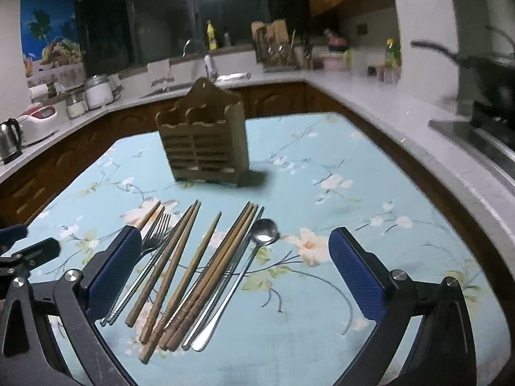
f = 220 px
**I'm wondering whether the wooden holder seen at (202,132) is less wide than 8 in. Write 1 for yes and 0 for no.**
1

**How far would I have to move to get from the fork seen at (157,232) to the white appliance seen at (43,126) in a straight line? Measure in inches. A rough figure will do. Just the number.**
50

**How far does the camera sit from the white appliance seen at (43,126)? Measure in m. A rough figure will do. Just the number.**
0.96

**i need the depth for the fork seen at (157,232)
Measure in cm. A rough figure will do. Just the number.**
30

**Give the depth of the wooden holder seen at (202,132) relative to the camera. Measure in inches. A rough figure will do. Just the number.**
14

